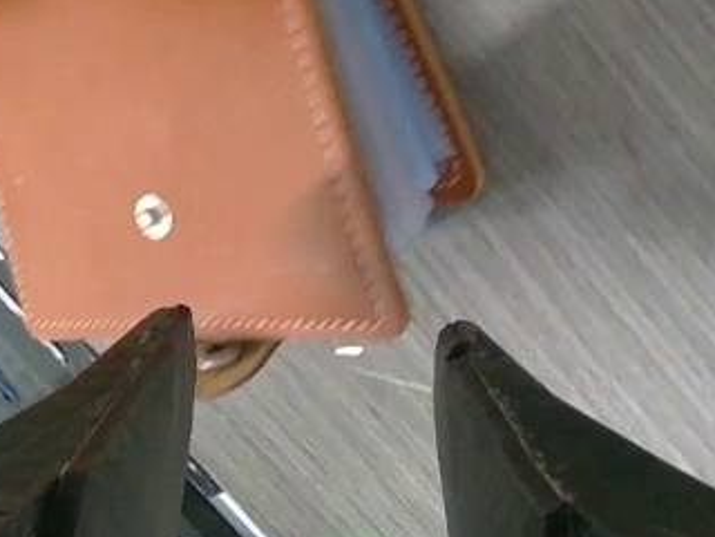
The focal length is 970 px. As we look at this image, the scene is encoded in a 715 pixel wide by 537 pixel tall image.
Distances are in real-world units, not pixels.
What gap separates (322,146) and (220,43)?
2.5 cm

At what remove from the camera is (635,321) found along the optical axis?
180mm

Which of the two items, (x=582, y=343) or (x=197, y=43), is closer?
(x=197, y=43)

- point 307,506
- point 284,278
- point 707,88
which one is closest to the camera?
point 707,88

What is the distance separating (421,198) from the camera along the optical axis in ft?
0.546

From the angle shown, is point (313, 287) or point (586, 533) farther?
point (313, 287)

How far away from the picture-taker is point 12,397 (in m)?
0.336

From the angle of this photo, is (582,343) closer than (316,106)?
No

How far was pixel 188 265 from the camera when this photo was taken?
0.181m

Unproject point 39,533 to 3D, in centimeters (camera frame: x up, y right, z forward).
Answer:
(-2.0, -2.4, 7.2)

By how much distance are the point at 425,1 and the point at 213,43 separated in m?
0.036

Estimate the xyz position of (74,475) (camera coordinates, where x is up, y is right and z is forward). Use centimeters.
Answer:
(-1.8, -2.5, 8.4)

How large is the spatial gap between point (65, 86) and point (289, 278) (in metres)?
0.059

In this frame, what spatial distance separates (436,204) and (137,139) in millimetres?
58

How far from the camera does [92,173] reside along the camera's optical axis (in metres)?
0.188

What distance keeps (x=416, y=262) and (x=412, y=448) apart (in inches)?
2.39

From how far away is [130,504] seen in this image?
0.103 meters

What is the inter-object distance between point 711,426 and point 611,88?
72 mm

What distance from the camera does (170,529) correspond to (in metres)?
0.128

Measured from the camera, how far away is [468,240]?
0.189 meters

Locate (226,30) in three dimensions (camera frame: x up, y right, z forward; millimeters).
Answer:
(38, -21, 154)

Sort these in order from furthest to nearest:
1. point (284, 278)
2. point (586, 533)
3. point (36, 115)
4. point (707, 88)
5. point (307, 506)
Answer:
point (307, 506) > point (36, 115) > point (284, 278) > point (707, 88) > point (586, 533)

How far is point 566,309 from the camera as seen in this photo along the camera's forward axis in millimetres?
187
